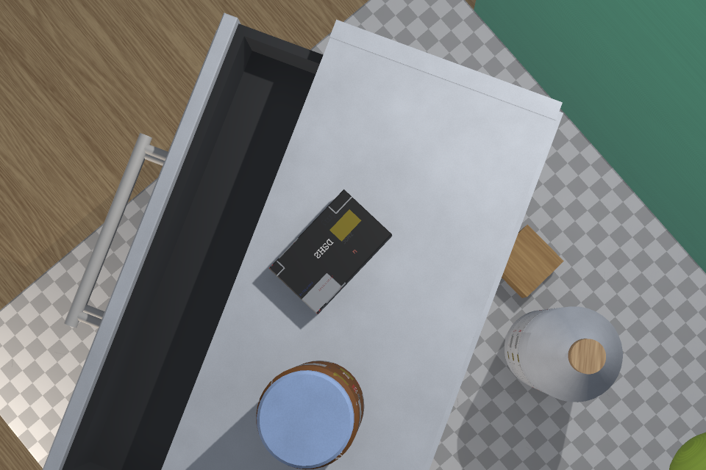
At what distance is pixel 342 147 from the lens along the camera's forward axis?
35.28 inches

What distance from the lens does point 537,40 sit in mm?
1724

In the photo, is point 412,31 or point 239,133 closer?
point 239,133

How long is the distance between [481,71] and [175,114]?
1023 mm

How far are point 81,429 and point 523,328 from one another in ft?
1.505

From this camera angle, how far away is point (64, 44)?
2240 mm

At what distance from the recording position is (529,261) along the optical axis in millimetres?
1248

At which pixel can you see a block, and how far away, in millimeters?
(529, 262), 1248 millimeters

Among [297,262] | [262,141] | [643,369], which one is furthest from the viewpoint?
[643,369]

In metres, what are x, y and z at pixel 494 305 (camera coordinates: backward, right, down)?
(-1.301, 0.159, 0.080)

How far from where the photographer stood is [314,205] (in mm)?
894

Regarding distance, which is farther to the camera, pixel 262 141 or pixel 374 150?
pixel 262 141

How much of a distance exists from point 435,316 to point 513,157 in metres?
0.136

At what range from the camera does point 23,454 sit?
2181 millimetres

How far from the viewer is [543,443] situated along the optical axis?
1287 mm

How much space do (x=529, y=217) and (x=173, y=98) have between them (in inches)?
43.00

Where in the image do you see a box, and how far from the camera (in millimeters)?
(330,252), 869 millimeters

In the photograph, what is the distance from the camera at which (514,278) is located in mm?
1247

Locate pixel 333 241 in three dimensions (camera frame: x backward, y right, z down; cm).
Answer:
(-87.0, -1.5, 0.5)
